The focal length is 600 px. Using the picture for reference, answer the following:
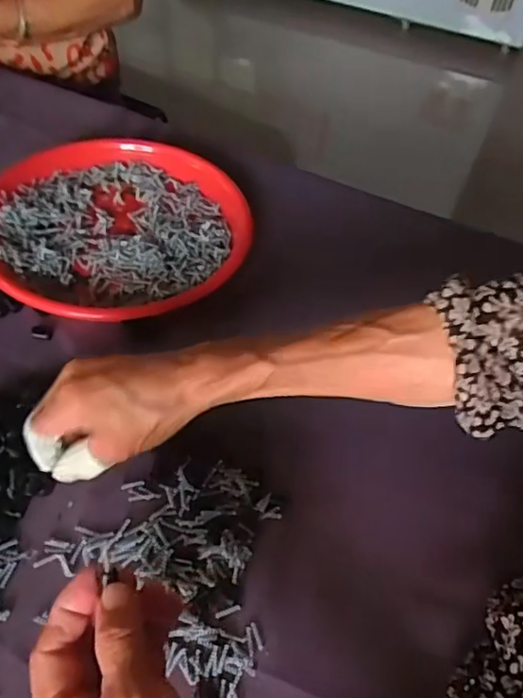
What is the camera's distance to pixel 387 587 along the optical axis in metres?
0.38

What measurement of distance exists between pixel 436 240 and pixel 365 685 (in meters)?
0.42

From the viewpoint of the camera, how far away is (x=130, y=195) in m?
0.59

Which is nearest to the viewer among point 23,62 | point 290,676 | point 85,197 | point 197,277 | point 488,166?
point 290,676

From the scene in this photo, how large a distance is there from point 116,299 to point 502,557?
344mm

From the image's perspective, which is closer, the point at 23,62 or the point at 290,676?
the point at 290,676

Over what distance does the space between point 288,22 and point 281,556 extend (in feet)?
7.15

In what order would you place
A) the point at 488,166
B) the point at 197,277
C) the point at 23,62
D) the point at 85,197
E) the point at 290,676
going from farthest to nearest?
the point at 488,166 → the point at 23,62 → the point at 85,197 → the point at 197,277 → the point at 290,676

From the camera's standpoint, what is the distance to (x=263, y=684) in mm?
330

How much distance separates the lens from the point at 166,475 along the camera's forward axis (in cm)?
40.3

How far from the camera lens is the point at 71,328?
471mm

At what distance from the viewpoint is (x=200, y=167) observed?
0.60 m

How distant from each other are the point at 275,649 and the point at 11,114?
1.945 feet

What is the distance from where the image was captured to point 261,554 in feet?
1.23

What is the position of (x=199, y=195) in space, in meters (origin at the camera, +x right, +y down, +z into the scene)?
(-0.062, -0.151, 0.594)

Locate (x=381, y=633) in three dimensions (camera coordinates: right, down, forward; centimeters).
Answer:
(7.1, 17.0, 35.6)

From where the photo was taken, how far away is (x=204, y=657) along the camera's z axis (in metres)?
0.33

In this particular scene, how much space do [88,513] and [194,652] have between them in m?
0.11

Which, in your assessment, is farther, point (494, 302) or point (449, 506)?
point (449, 506)

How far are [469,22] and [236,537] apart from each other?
203.6 centimetres

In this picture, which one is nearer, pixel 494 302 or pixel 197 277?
pixel 494 302

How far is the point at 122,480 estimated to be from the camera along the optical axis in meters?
0.40

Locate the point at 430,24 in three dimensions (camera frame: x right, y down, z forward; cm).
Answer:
(53.5, -103.5, 197.0)
